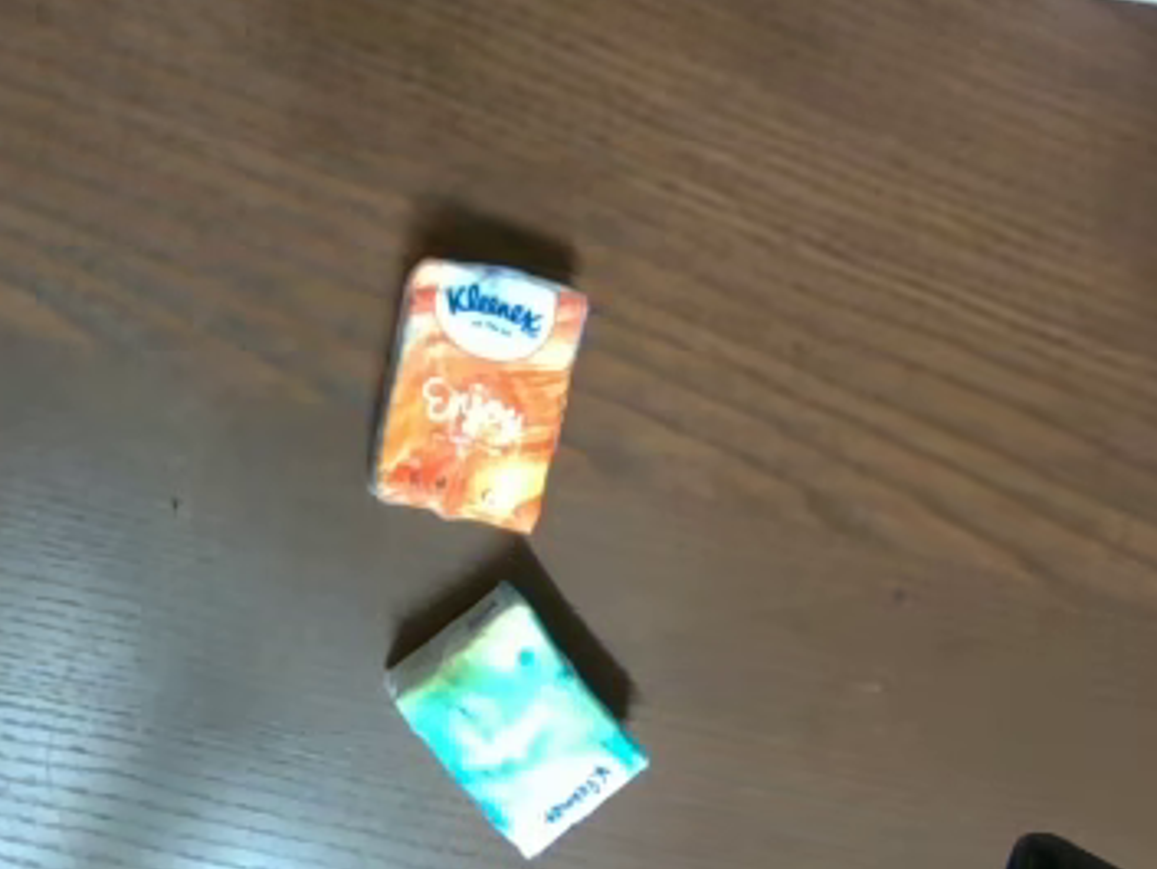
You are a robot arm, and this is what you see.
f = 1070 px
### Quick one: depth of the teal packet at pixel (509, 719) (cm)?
33.2 centimeters

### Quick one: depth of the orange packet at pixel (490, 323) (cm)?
31.0 centimeters

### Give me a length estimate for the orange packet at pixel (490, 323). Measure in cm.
7.4 centimeters

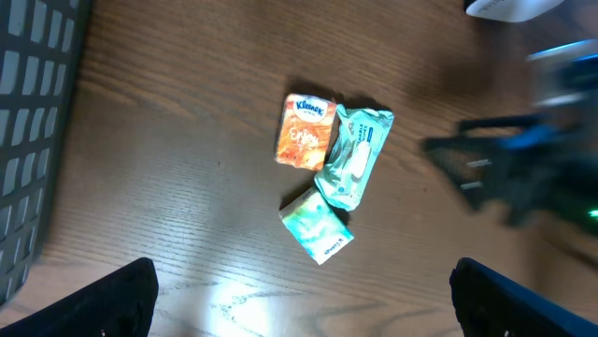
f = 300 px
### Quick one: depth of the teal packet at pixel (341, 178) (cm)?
32.8 centimeters

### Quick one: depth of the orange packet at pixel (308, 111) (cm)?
31.0 centimeters

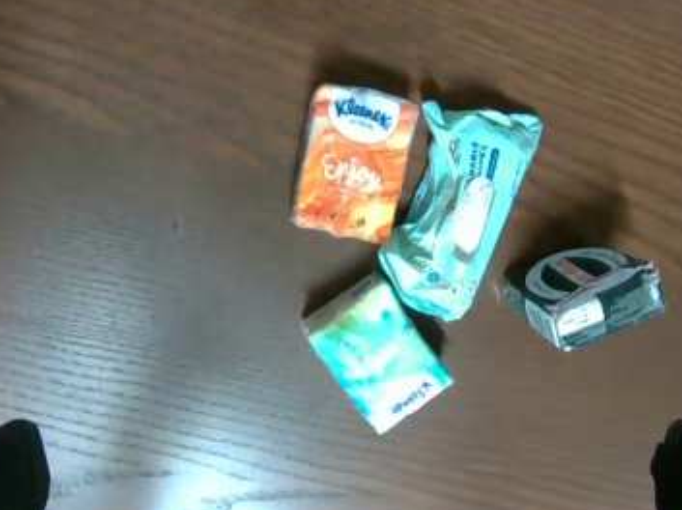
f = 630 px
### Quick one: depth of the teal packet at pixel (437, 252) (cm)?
32.8 centimeters

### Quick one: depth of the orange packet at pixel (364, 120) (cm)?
31.3 centimeters

